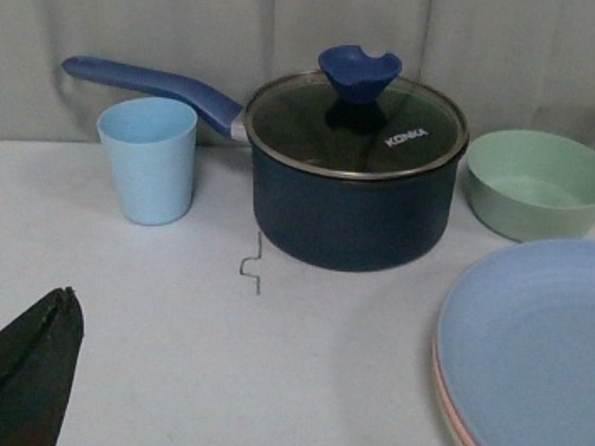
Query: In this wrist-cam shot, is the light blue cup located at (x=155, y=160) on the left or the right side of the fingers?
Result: left
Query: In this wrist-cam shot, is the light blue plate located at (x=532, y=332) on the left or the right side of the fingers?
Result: right
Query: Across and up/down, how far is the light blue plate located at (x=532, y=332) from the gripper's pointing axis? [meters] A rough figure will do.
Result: 0.16 meters right, 0.25 meters down
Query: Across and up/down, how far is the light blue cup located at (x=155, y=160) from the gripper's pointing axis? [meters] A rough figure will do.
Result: 0.10 meters left, 0.19 meters down
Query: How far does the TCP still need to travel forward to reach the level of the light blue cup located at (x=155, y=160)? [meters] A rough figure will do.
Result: 0.36 meters
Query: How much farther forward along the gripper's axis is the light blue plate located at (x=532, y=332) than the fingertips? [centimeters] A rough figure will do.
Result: 24 centimeters
